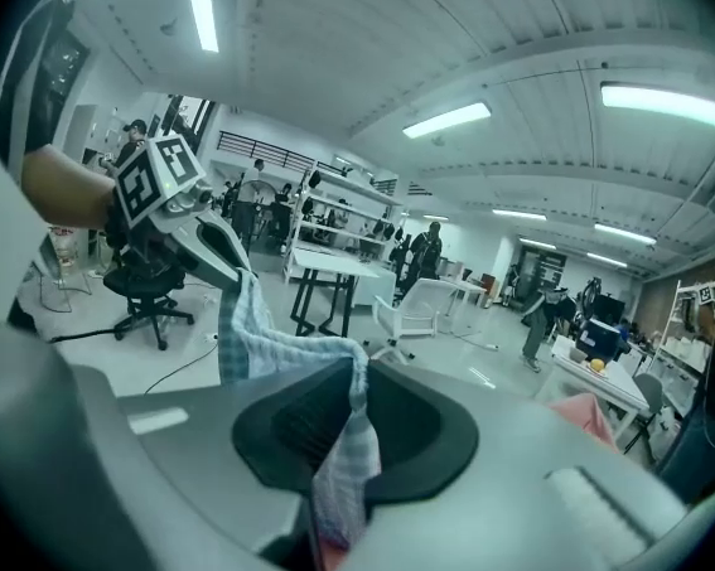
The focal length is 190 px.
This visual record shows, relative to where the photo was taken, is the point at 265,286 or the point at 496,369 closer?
the point at 496,369

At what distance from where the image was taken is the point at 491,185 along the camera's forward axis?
10.139ft

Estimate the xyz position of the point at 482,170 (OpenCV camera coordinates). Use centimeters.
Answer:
(225.2, -202.1, 265.6)

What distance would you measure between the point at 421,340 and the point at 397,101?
3.12 metres

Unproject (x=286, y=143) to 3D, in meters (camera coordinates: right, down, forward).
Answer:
(-1.834, -3.554, 3.884)

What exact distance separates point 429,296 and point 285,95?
3503 millimetres

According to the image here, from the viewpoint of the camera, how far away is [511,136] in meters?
1.61

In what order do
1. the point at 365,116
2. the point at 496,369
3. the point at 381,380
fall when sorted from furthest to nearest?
the point at 365,116
the point at 496,369
the point at 381,380

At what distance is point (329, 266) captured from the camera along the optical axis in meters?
1.53

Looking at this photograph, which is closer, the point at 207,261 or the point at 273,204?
the point at 207,261

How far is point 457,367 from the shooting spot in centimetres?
192.0

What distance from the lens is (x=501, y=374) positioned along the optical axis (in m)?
1.86

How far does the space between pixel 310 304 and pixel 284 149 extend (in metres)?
4.13

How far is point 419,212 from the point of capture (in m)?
4.90

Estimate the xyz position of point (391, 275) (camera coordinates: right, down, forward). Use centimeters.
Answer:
(47.5, -13.8, 261.6)

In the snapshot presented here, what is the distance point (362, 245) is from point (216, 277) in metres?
3.84

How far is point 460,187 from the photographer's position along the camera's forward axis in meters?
3.68

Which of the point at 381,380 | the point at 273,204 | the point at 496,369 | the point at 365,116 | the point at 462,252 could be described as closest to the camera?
the point at 381,380

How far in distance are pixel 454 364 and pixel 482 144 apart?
3.10 m

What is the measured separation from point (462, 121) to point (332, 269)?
201.7 cm

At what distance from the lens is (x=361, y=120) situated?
2.46 meters

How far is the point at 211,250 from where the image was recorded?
0.628ft

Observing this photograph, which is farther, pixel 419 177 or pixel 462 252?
pixel 462 252
